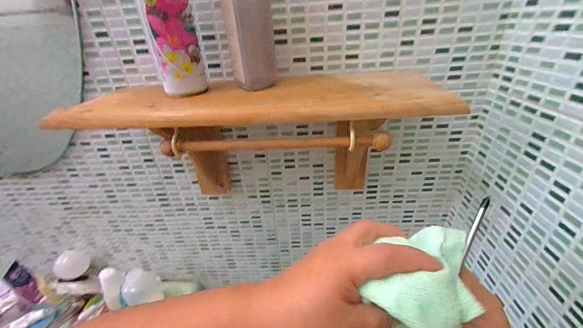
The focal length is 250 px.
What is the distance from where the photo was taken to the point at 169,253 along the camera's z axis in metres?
0.571

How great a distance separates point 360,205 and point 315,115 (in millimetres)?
286

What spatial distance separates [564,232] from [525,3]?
0.891ft

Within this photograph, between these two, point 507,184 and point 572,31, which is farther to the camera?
point 507,184

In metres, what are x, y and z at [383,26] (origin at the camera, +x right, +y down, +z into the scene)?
(0.125, -0.187, 0.344)

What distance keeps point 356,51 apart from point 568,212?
0.305m

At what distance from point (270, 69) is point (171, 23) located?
0.121 metres

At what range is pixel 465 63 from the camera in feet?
1.188

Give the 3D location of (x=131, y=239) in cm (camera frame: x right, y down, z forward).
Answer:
(-34.7, 16.3, 55.0)

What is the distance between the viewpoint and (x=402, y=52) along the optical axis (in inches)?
14.17

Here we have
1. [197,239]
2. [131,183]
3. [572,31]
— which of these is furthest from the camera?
[197,239]

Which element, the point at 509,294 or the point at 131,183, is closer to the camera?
the point at 509,294

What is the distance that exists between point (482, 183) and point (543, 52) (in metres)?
0.193

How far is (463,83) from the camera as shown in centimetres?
37.8

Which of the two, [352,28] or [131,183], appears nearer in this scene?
[352,28]

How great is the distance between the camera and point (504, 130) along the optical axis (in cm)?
35.1

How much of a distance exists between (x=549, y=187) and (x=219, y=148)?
1.232ft

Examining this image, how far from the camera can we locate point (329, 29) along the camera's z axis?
347 mm

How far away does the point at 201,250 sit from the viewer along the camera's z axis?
56.7 cm

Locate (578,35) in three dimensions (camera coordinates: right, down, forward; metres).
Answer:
(0.285, -0.128, 0.252)

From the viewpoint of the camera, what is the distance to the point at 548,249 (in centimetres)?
29.1

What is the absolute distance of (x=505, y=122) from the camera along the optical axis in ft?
1.149

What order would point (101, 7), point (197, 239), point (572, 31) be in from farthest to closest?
point (197, 239) → point (101, 7) → point (572, 31)
